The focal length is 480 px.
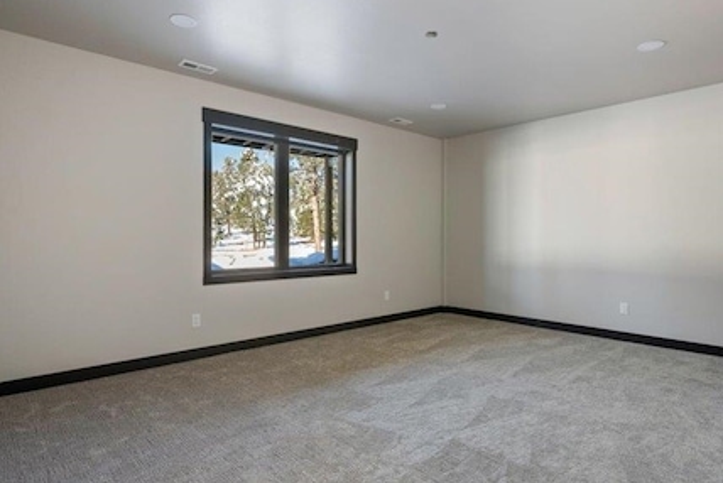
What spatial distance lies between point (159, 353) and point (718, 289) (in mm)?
5034

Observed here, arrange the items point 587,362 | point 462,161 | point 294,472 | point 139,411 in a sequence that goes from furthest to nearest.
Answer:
point 462,161
point 587,362
point 139,411
point 294,472

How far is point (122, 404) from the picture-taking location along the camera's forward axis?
10.6 ft

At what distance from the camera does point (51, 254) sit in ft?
11.8

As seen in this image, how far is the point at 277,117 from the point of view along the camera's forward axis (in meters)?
4.97

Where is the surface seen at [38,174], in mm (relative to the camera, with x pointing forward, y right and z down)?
(3514, -2369, -494)

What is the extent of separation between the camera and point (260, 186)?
5017mm

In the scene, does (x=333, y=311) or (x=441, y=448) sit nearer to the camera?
(x=441, y=448)

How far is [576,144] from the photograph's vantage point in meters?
5.36

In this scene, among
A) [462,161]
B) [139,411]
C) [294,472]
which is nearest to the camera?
[294,472]

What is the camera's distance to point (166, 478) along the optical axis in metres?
2.27

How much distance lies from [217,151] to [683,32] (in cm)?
393

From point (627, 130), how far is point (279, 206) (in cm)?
373

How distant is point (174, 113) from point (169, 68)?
0.38 meters

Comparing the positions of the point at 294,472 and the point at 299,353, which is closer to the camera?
the point at 294,472

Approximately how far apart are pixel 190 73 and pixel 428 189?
3.56 m

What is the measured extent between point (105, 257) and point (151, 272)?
0.38 metres

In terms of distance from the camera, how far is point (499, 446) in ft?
8.48

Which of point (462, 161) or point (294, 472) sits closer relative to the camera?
point (294, 472)

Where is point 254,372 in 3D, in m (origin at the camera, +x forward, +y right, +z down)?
(3.96, -0.88, 1.06)

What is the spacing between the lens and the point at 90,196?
3764 millimetres

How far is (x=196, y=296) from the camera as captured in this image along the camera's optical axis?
4.39 meters

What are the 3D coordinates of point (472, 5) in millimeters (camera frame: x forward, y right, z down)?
(2888, 677, -1448)
